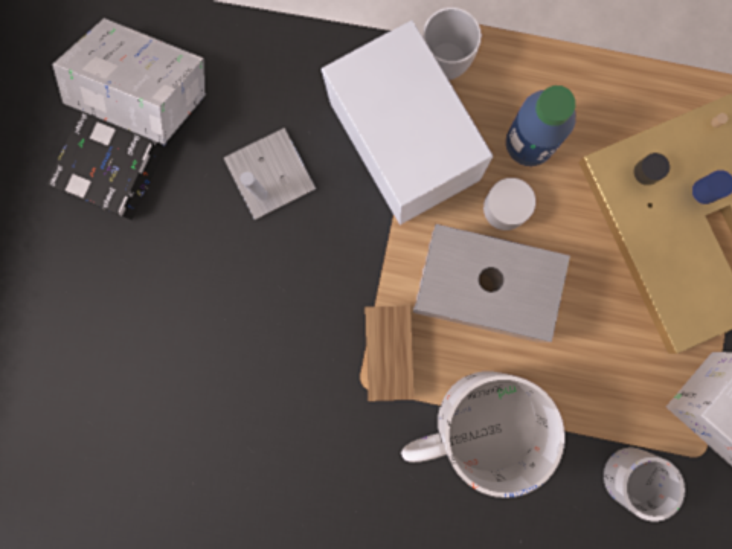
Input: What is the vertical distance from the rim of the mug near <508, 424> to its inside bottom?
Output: about 8.7 cm
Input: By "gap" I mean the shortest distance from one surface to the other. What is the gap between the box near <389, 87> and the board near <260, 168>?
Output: about 5.1 cm
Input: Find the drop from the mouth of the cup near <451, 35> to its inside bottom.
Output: about 5.5 cm
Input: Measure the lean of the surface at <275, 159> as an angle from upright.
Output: about 90 degrees
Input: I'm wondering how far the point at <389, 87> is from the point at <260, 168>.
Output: about 15.5 cm
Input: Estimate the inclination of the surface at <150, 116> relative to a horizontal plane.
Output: about 59 degrees
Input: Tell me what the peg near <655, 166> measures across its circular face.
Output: about 2.6 cm
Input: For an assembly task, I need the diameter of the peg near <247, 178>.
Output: about 1.2 cm
